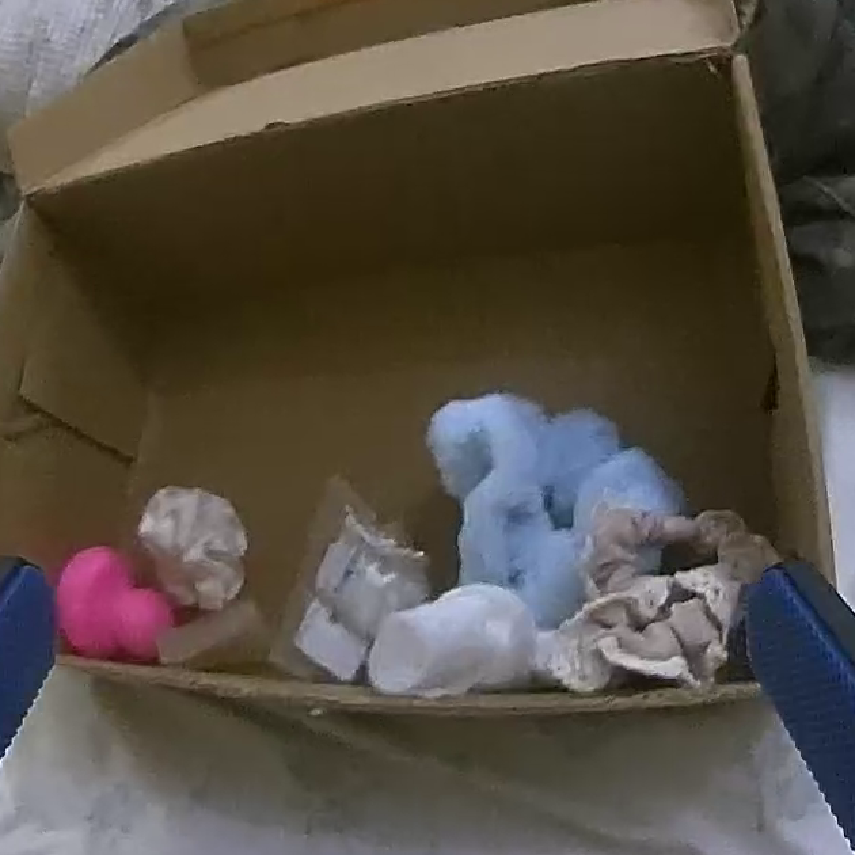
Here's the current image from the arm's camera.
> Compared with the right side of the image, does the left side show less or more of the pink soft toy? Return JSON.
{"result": "more"}
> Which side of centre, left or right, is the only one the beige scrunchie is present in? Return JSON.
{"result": "left"}
